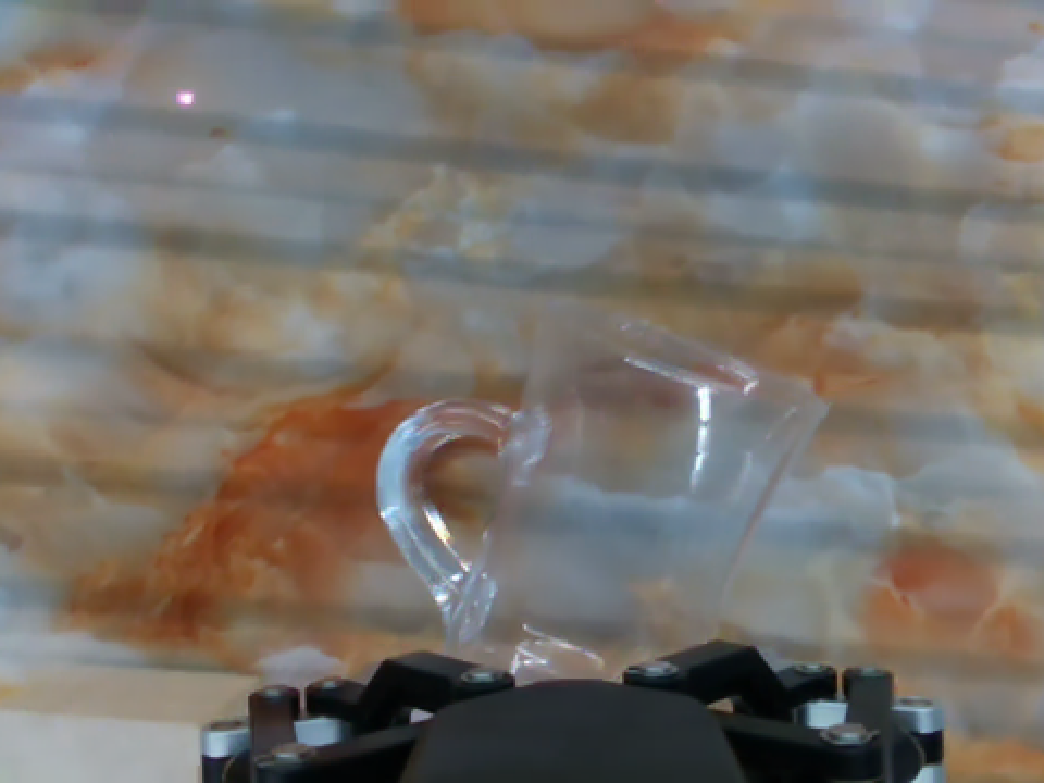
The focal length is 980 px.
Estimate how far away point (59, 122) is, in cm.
33.2
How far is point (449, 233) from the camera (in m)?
0.34
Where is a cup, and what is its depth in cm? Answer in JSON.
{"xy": [651, 436], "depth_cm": 33.8}
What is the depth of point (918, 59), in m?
0.35
